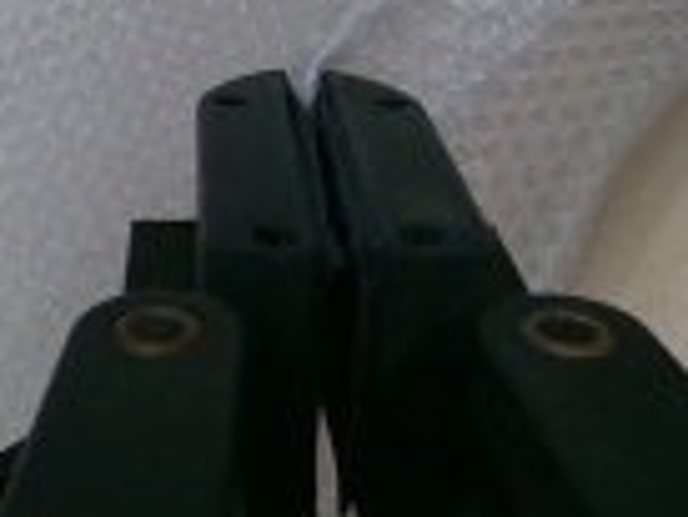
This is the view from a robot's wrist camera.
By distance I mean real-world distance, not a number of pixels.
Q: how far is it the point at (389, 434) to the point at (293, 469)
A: 8 mm
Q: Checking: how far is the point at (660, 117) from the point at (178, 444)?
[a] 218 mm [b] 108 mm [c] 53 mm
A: b
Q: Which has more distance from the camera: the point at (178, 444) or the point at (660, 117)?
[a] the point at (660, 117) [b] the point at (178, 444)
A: a
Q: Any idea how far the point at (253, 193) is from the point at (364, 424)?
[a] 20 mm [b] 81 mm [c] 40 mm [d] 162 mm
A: a
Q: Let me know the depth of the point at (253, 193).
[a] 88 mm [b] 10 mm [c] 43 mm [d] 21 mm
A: a
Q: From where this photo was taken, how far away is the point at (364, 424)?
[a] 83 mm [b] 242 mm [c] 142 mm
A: a
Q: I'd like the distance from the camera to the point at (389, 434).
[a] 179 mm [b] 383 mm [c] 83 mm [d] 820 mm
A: c
